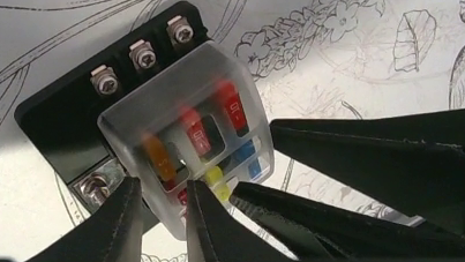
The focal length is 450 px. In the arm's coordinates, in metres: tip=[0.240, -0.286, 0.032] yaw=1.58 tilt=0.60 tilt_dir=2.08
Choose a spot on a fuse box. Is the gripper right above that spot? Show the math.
Fuse box: pixel (162, 109)
Spot straight below the gripper: (150, 187)
Error right in the picture: about 0.009 m
Error up in the picture: about 0.024 m
Picture right, in the arm's axes = (cos(yaw), sin(yaw)) = (cos(1.58), sin(1.58)) = (-0.009, 1.000)
Picture up, in the arm's axes = (-sin(yaw), cos(yaw)) = (-1.000, -0.009)
Move = error right * picture right + error up * picture up = 0.009 * (-0.009, 1.000) + 0.024 * (-1.000, -0.009) = (-0.024, 0.009) m
Goal = tip + move = (0.240, -0.286) + (-0.024, 0.009) = (0.216, -0.277) m
Length of the move = sqrt((-0.024)^2 + 0.009^2) = 0.026 m
Lined up (within 0.02 m)? 0.026 >= 0.02, so no
